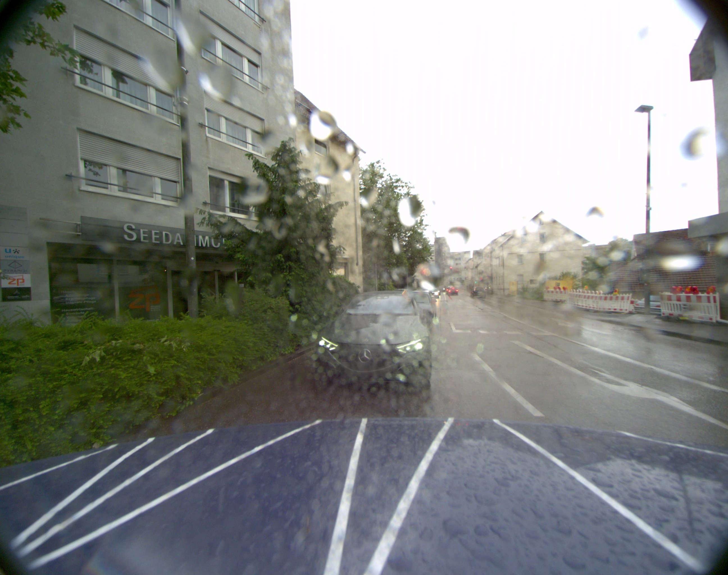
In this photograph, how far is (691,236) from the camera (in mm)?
9458

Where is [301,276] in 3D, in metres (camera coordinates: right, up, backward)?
(-1.71, 0.36, -6.82)

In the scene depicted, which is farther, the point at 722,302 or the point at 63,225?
the point at 722,302

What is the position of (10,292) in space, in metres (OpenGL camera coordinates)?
(-7.90, -0.04, -5.69)

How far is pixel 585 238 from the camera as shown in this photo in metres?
34.1

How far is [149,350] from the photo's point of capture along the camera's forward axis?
3.46 m

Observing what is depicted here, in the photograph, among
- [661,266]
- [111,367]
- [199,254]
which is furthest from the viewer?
[661,266]

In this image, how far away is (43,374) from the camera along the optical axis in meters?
2.48

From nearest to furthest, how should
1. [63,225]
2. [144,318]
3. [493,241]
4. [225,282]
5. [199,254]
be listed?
1. [63,225]
2. [199,254]
3. [144,318]
4. [225,282]
5. [493,241]

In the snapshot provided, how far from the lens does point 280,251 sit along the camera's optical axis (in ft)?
23.3

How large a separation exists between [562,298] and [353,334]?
24318mm

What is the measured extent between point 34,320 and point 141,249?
2.67 m

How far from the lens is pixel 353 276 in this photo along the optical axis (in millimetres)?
17931

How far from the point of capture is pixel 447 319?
43.6 ft

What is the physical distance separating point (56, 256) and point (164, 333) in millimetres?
7385

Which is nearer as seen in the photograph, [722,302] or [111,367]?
[111,367]

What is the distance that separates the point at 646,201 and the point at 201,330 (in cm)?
1889

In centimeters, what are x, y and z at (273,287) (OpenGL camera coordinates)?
(-224, 8, -625)

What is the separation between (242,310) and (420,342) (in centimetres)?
378

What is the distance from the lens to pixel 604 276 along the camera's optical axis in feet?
210

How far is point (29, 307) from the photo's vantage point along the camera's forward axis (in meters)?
5.92

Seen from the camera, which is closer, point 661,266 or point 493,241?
point 661,266

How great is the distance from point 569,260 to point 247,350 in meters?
43.2
